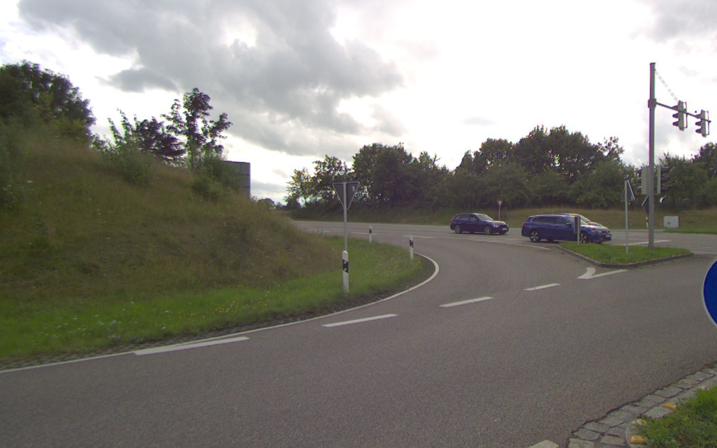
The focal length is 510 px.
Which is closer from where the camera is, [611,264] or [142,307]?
[142,307]

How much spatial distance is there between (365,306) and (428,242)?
53.9 feet

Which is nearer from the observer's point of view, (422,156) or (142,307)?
(142,307)

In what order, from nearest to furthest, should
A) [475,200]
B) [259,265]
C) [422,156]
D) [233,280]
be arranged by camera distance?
[233,280] → [259,265] → [475,200] → [422,156]

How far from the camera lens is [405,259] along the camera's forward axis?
714 inches

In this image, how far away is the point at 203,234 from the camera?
616 inches

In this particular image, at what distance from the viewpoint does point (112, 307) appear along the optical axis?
1016 centimetres

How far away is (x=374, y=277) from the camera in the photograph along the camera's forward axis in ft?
43.0

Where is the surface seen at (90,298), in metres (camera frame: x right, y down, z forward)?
(-5.28, 1.41, 10.69)

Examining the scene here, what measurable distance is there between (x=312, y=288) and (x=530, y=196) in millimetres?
59841

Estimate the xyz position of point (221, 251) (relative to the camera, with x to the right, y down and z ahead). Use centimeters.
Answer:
(-379, 74, 1475)

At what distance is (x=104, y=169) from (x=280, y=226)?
6.56m

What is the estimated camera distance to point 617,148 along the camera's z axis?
7182 centimetres

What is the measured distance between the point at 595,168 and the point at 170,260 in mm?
56987

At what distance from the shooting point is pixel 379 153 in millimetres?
72940

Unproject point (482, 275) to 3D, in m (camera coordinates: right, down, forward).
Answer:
(3.57, 1.42, 14.24)

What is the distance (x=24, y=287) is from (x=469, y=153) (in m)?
72.5

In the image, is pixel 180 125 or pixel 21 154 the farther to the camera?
pixel 180 125

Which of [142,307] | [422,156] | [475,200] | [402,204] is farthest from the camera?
[422,156]

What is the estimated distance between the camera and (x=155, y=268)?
12794mm

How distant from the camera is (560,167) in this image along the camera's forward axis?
73.2 metres

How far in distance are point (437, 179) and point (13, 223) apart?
196 ft

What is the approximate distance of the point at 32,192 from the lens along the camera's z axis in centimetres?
1368
